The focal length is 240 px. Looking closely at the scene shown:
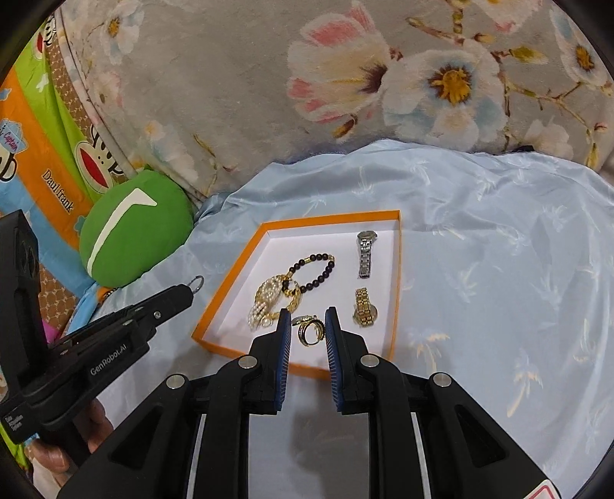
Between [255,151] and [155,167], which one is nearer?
[255,151]

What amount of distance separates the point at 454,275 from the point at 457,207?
0.10m

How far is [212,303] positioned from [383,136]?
36.4 cm

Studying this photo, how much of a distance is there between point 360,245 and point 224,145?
346 mm

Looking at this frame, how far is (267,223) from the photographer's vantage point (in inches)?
14.07

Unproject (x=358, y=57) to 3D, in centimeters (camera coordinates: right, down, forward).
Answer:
(7.1, -28.6, 24.2)

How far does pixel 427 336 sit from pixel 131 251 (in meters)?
0.59

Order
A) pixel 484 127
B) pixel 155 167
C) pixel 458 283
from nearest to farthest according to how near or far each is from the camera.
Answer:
pixel 458 283 → pixel 484 127 → pixel 155 167

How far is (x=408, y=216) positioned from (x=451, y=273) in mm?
103

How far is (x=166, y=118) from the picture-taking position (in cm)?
37.3

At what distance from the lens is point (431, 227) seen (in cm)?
27.2

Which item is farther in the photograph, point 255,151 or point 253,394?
point 255,151

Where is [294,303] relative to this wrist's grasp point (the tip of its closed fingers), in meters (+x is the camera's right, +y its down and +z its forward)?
(-0.017, 0.012, 0.127)

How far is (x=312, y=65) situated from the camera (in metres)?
0.27

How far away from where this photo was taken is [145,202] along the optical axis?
18.39 inches

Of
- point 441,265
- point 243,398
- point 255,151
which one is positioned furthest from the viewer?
point 255,151

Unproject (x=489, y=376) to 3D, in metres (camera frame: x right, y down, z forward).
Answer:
(0.145, 0.095, 0.131)

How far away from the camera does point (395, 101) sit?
0.29 metres

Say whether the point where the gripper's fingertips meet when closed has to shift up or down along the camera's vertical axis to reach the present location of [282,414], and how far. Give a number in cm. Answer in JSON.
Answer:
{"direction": "down", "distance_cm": 9.7}

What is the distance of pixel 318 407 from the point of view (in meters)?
0.17

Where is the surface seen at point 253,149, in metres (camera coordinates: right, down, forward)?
(-0.110, -0.213, 0.425)

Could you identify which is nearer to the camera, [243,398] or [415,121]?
[243,398]

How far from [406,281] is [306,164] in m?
0.27

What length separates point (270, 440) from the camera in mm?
154

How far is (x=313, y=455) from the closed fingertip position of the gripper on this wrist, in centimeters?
11.6

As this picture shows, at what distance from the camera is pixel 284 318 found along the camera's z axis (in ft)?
0.37

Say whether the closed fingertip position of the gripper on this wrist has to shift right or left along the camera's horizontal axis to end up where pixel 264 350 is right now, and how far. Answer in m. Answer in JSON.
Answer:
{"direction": "left", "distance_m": 0.019}
